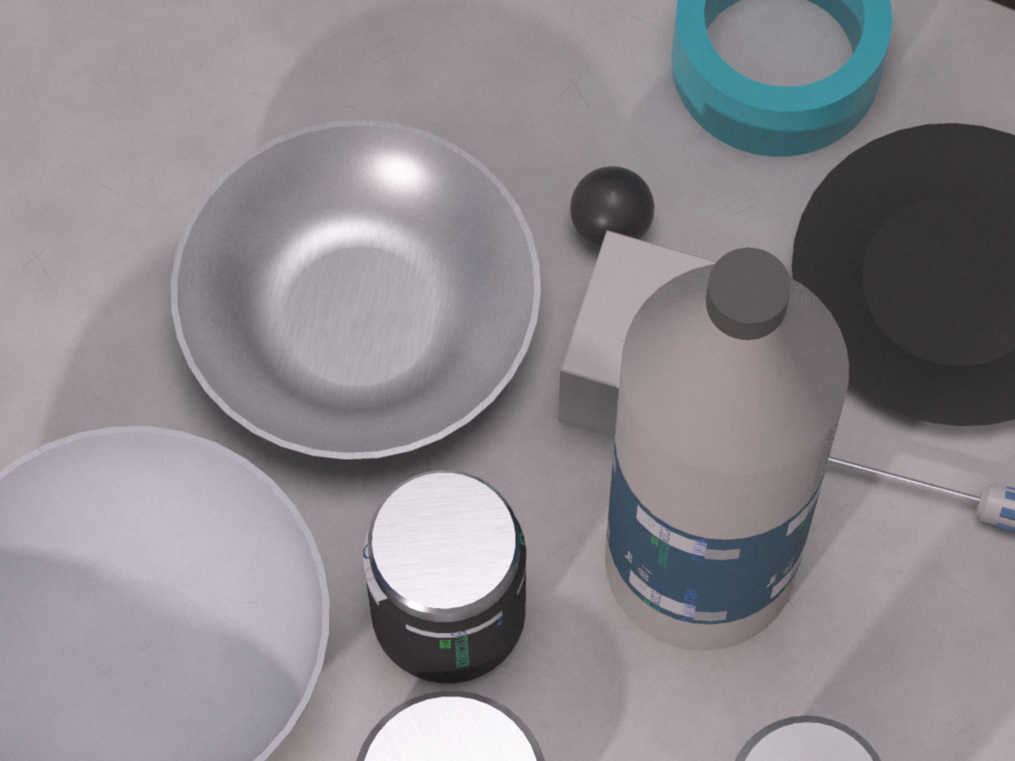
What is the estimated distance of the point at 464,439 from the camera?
55.75 inches

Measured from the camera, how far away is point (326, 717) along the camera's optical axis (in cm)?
136.7

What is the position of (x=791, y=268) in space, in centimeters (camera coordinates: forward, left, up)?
(144.8, -13.5, 5.3)

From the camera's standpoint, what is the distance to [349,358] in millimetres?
1427

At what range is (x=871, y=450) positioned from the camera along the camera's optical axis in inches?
55.66

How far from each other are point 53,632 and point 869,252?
0.421 meters

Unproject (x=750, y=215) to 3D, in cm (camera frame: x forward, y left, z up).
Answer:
(145.8, -11.6, 7.9)

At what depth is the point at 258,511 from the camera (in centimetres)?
136.4

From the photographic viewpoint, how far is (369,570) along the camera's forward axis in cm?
130.4

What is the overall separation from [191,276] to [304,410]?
8.1 centimetres

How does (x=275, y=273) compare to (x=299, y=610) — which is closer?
(x=299, y=610)

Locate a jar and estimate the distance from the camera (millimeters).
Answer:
(446,577), 1284 millimeters

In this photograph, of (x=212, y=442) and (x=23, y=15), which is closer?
(x=212, y=442)

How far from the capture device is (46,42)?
1494 millimetres

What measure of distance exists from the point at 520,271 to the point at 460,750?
0.760 ft

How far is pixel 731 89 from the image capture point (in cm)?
143.0

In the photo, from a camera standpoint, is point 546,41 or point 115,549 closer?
point 115,549

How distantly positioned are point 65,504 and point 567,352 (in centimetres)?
23.7

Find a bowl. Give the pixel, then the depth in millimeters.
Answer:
(355,289), 1440 millimeters
